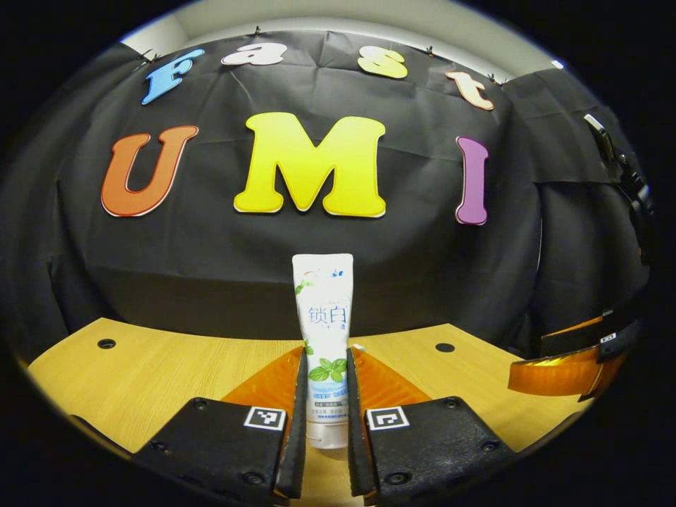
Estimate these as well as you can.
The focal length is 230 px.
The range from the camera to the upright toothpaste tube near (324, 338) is 11.9 cm.
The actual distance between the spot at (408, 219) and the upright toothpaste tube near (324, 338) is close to 47.6 cm.
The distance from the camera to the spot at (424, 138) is 52.8 cm.
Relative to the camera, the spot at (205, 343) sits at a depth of 41.8 cm.
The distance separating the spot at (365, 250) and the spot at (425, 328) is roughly 37.1 cm.
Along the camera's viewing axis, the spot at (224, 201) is 44.8 cm out.
